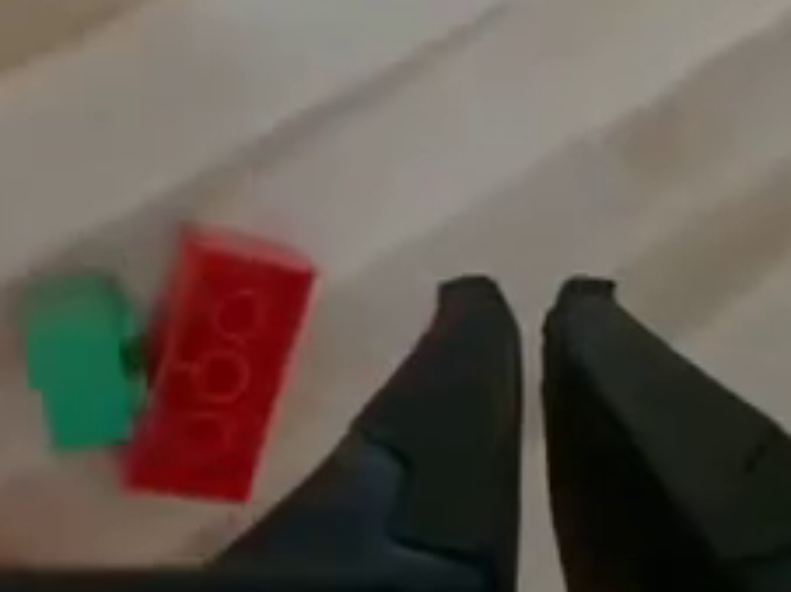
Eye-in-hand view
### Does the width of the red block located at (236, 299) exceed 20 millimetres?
Yes.

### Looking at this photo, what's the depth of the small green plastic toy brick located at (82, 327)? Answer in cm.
It's about 25.8 centimetres away.

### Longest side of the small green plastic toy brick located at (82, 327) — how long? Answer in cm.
About 4.2 centimetres.

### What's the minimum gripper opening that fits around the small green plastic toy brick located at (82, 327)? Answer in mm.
I'd estimate 23 millimetres.

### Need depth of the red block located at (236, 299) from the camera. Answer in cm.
About 28.1 centimetres.

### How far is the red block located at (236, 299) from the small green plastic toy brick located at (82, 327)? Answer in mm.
Roughly 39 millimetres in a straight line.

